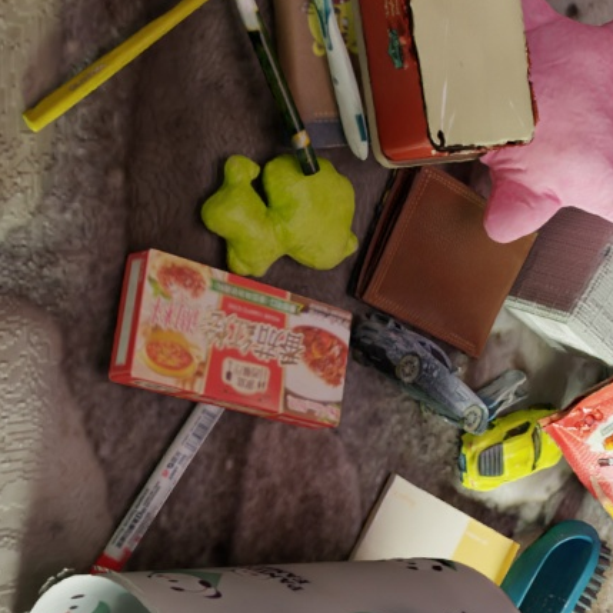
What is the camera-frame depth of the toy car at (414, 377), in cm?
87.1
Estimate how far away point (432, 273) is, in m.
0.86
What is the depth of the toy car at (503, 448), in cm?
95.9
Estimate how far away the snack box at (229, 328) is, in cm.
77.9
